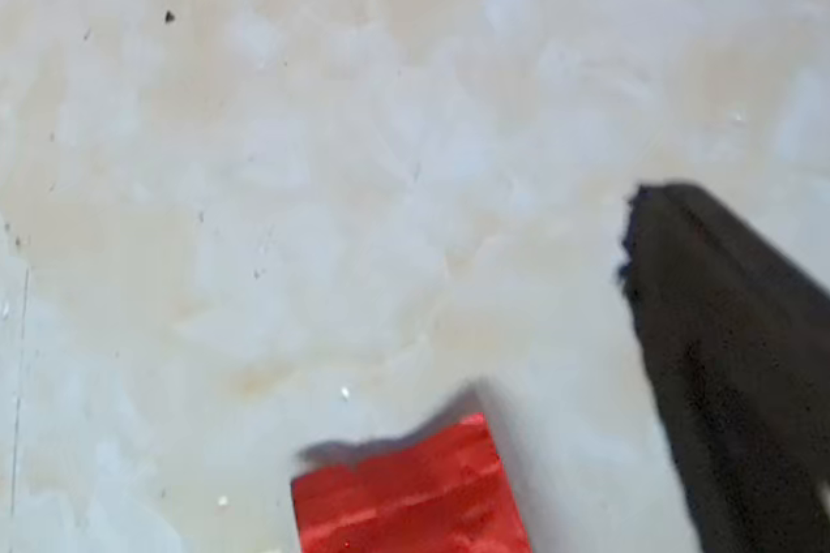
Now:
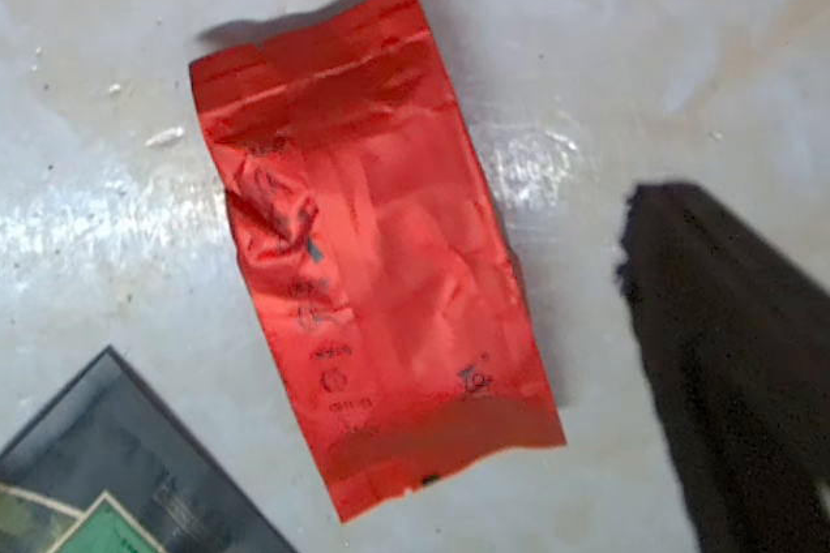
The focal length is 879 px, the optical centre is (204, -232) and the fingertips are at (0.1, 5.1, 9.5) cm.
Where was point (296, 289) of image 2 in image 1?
out of view
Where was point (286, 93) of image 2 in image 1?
[376, 518]
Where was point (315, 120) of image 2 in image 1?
[401, 548]
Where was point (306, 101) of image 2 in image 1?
[394, 528]
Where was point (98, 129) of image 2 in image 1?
[206, 544]
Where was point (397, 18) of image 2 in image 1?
[472, 450]
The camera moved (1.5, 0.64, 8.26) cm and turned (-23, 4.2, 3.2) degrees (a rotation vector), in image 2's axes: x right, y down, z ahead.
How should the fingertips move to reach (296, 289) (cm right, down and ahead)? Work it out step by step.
In image 1: out of view, so can't triangulate
Estimated depth ≈ 18.8 cm
Right of the camera ≈ 2.0 cm
Down from the camera ≈ 10.4 cm
From the fingertips = (right, down, depth) − fingertips = (2.0, 10.4, 18.8) − (0.1, 5.1, 9.5) = (1.9, 5.3, 9.3) cm
Would the fingertips close on that exact spot? no
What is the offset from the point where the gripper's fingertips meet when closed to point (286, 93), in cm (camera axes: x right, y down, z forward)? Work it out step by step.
In image 1: (376, 518)
Lens distortion: small, but non-square pixels can throw off triangulation
Estimated depth ≈ 19.3 cm
Right of the camera ≈ 1.8 cm
Down from the camera ≈ 6.7 cm
From the fingertips = (right, down, depth) − fingertips = (1.8, 6.7, 19.3) − (0.1, 5.1, 9.5) = (1.7, 1.6, 9.8) cm
Would the fingertips close on that exact spot? no
